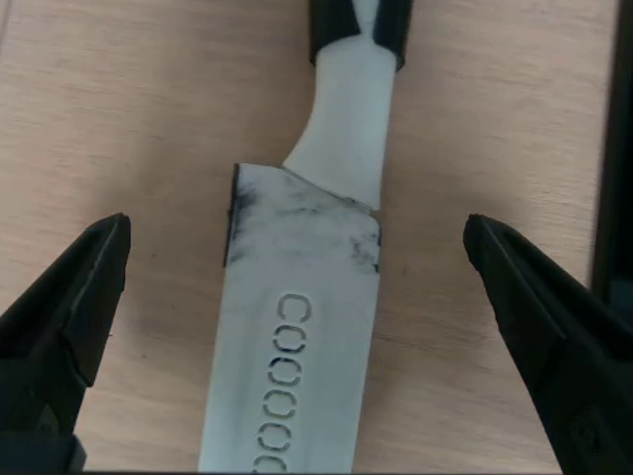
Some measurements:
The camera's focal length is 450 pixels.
depth from camera for the spot at <305, 255> 134 mm or so.
What's the spatial distance between the spot at <394, 370> and the spot at <249, 66>? My estimate is 119 mm.
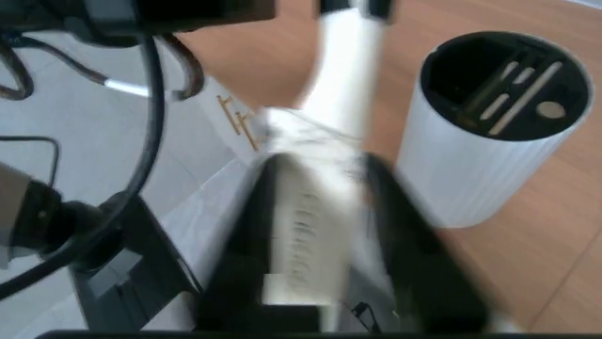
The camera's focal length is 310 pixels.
depth from camera for the spot at <314, 28> 747 mm or so.
What's the spatial distance between the spot at <304, 45> and the spot at <314, 28>? My estimate is 63 mm.
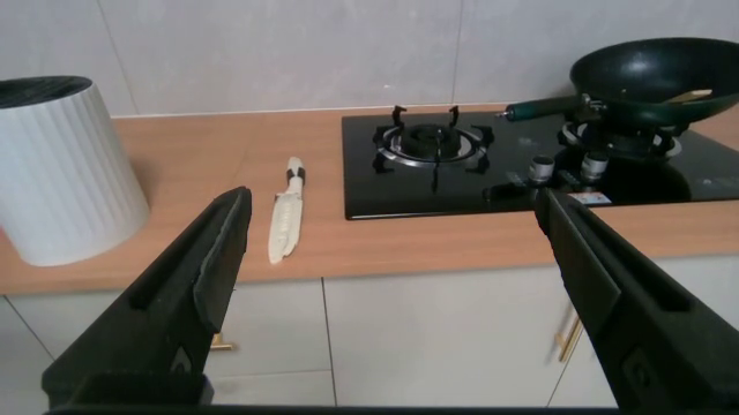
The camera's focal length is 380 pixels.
depth from camera for the spot at <568, 125> 818 mm or so.
What's the spatial distance between the spot at <568, 125> and the spot at <51, 242>? My estimate is 925 mm.
